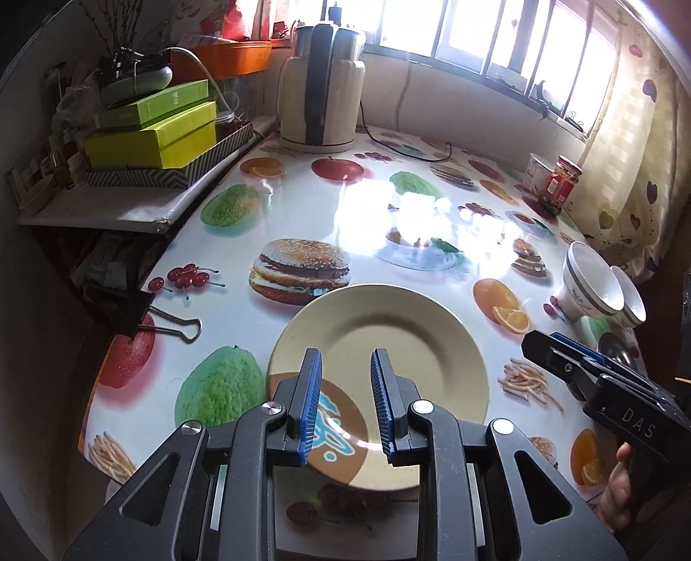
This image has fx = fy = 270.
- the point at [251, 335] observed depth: 203 millimetres
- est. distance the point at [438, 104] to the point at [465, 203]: 360 millimetres
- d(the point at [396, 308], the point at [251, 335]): 117 millimetres
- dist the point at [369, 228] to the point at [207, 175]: 279 millimetres
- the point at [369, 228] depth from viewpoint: 302 millimetres
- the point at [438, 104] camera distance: 521 millimetres
